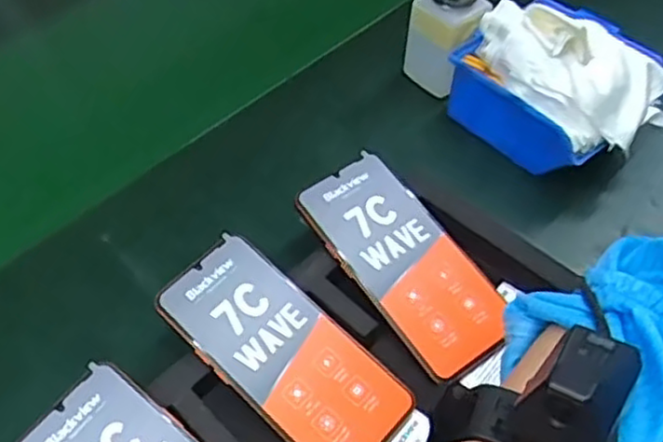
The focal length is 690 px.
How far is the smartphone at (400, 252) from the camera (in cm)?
46.8
